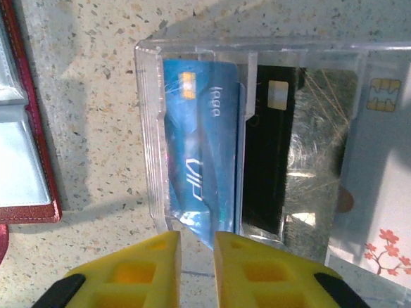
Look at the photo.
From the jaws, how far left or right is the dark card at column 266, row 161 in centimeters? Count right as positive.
2.8

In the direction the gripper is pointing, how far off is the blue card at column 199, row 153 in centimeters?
4.0

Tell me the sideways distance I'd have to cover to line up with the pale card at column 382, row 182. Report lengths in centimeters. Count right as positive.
7.0

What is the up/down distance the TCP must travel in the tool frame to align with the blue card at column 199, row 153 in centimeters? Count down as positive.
-1.3

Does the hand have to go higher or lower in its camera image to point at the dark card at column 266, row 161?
up

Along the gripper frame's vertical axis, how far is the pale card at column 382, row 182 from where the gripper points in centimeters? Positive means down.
-1.3

